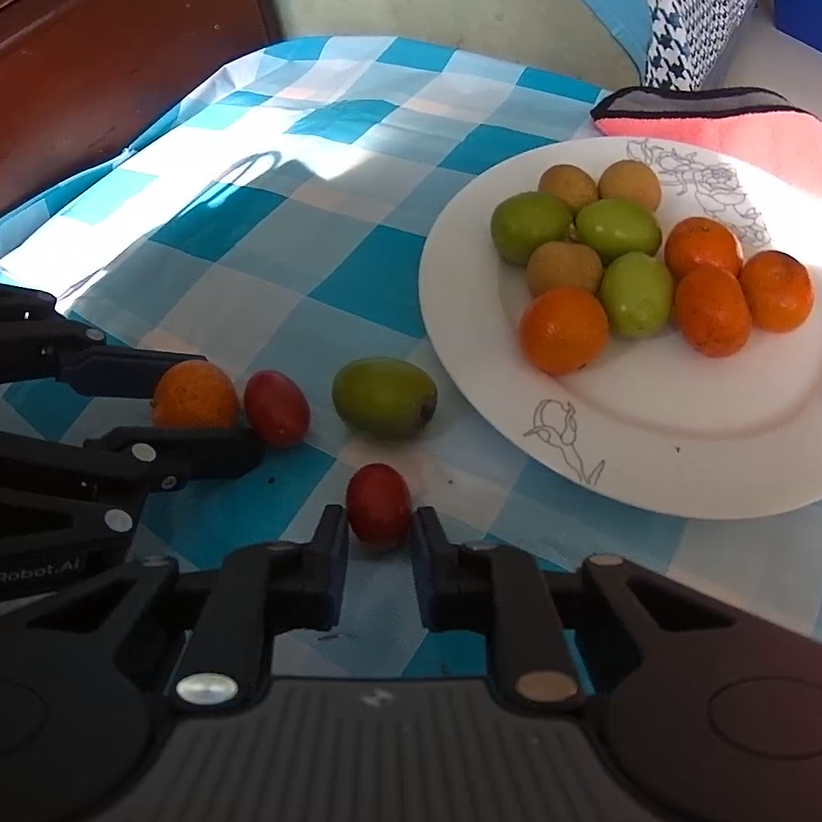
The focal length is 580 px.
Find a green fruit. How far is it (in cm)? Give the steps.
Position in the image: (383, 397)
Edge pixels: (332, 385), (435, 411)
Size in the image = sqrt((435 - 332)^2 + (411 - 385)^2) = 106 px
True size: about 3.5 cm
Depth = focal length * true size / size in the image = 580 * 3.5 / 106 = 19.2 cm
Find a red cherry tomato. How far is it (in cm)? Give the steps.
Position in the image: (276, 407)
Edge pixels: (257, 371), (295, 446)
Size in the image = sqrt((295 - 257)^2 + (446 - 371)^2) = 84 px
True size: about 2.9 cm
Depth = focal length * true size / size in the image = 580 * 2.9 / 84 = 20.0 cm
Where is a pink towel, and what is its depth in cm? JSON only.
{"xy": [793, 135], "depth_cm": 22.8}
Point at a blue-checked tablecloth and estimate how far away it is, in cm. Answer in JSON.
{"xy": [305, 236], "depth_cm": 26.9}
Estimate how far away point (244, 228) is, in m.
0.281
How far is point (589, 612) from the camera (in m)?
0.081
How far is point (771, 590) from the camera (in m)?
0.141
